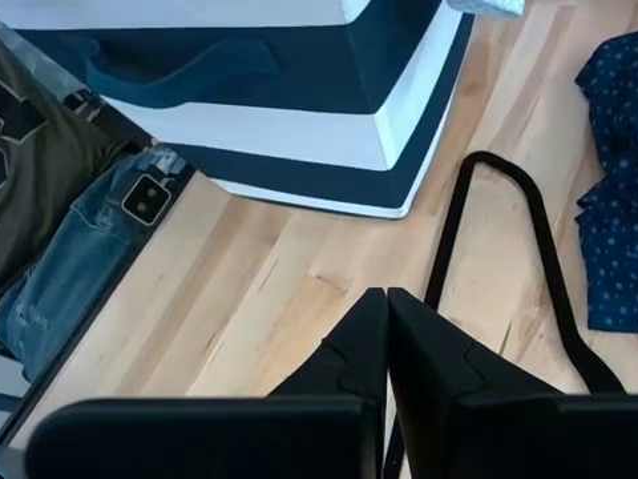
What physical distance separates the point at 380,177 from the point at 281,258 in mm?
137

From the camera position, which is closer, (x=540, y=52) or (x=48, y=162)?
(x=540, y=52)

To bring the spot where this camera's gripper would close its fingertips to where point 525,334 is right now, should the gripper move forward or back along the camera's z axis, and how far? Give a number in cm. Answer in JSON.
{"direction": "forward", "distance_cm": 20.7}

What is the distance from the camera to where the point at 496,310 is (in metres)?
0.329

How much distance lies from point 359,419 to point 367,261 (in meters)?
0.353

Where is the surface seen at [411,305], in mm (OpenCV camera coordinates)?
(20, 14, 93)

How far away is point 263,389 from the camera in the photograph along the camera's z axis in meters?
0.364

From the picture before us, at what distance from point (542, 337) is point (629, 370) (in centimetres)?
5.8

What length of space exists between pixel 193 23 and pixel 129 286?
0.305 meters

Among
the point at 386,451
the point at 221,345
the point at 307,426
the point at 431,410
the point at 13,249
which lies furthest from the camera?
the point at 13,249

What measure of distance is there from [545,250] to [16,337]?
0.736m

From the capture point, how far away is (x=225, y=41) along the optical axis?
23.5 centimetres

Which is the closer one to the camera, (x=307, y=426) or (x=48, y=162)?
(x=307, y=426)

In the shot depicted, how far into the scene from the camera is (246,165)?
0.379 m

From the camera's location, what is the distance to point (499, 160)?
1.258 ft

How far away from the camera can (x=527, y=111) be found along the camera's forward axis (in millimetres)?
400

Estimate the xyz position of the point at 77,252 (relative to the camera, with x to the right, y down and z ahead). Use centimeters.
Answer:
(-36.0, 1.9, 68.0)

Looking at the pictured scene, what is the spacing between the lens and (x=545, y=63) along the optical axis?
1.367ft

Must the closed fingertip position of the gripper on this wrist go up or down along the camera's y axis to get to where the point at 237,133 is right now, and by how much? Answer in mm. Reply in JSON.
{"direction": "up", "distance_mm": 97}

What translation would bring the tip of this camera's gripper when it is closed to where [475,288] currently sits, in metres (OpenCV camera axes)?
(0.107, 0.021, 0.235)

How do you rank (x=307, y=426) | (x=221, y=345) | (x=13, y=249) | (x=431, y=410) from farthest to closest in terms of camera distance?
(x=13, y=249), (x=221, y=345), (x=431, y=410), (x=307, y=426)

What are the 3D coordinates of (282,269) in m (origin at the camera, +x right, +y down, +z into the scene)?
(-0.033, 0.028, 0.409)

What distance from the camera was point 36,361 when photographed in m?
0.656

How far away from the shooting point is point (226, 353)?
38.9 cm

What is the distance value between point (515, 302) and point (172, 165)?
0.394 metres

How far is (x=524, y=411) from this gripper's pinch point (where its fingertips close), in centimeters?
7.0

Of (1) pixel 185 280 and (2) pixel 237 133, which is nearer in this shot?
(2) pixel 237 133
